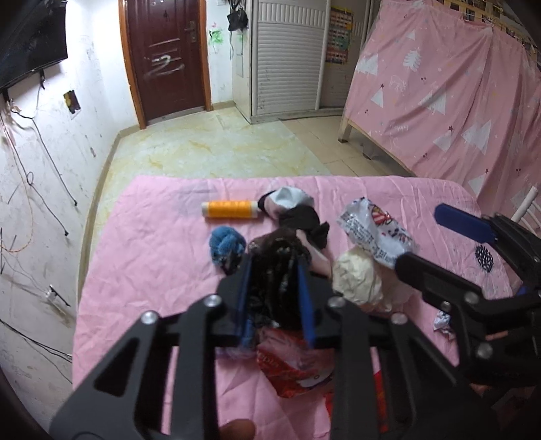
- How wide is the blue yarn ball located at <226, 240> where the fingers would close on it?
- Roughly 2.9cm
